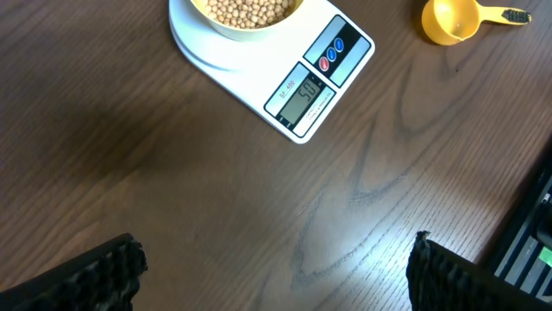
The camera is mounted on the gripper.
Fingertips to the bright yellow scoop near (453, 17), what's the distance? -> 38.0 cm
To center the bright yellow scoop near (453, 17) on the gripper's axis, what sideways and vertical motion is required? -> 21.2 cm right, 7.4 cm up
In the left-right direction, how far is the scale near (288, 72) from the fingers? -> 1.1 cm right
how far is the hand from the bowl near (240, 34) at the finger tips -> 22.6 cm
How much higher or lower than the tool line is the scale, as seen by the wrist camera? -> 1.8 cm up
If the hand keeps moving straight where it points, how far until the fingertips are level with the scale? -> 24.5 cm
